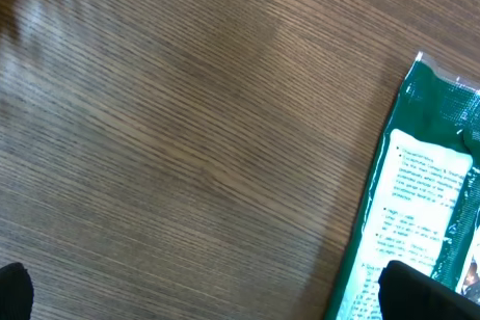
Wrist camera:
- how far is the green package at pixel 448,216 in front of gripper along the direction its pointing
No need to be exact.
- Roughly 0.10 meters
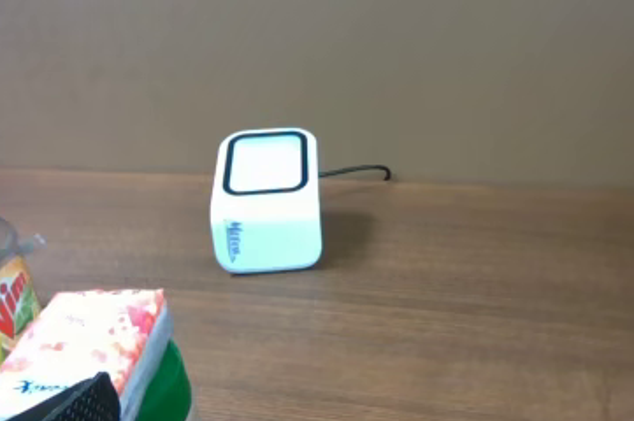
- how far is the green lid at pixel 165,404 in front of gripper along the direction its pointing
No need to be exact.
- Roughly 0.11 meters
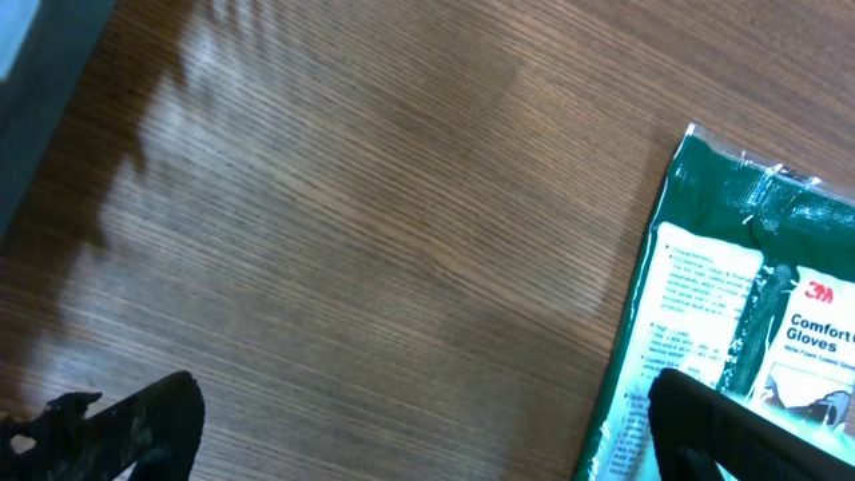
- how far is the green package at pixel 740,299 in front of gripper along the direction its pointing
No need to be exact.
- Roughly 0.10 meters
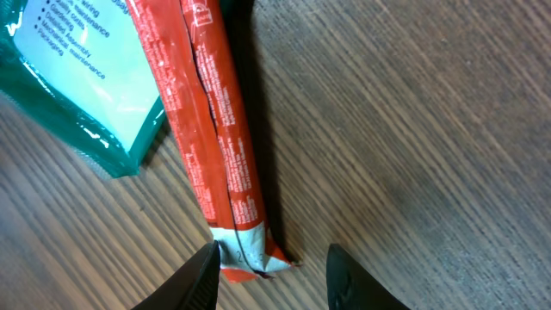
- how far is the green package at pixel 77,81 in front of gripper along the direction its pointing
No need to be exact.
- Roughly 0.03 meters
